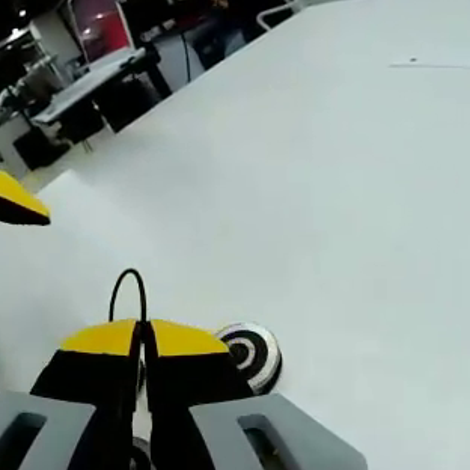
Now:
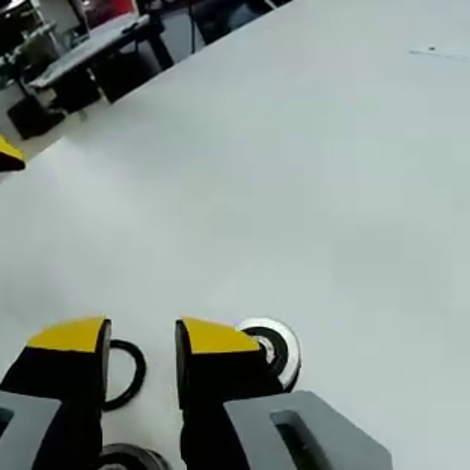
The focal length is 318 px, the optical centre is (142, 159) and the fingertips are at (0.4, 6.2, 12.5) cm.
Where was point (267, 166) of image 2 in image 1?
[257, 187]
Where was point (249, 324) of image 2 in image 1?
[233, 329]
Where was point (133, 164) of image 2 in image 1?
[136, 192]
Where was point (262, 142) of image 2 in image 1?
[253, 164]
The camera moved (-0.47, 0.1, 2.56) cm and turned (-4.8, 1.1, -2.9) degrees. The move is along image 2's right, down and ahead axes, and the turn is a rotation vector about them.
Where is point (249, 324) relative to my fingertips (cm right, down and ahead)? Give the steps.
In image 1: (233, 329)
Lens distortion: too large to triangulate
Estimated depth ≈ 13.1 cm
Right of the camera ≈ 5.1 cm
Down from the camera ≈ 7.9 cm
Offset = (right, down, depth) − fingertips = (5.1, 7.9, 13.1) − (0.4, 6.2, 12.5) = (4.7, 1.7, 0.6) cm
Between the fingers? maybe
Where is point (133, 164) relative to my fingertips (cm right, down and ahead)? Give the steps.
In image 1: (136, 192)
Lens distortion: small
Corrected for the turn = (136, 192) rotated by (4.8, -1.1, 2.9) degrees = (129, 165)
Parallax in x = 129 − 133 = -4 px, too small to triangulate
Estimated depth ≈ 35.6 cm
Right of the camera = (x − centre x) × depth / focal length = (133 − 142) × 35.6 / 318 = -1.0 cm
Down from the camera = (y − centre y) × depth / focal length = (164 − 159) × 35.6 / 318 = 0.6 cm
Offset = (right, down, depth) − fingertips = (-1.0, 0.6, 35.6) − (0.4, 6.2, 12.5) = (-1.4, -5.6, 23.1) cm
Between the fingers? no
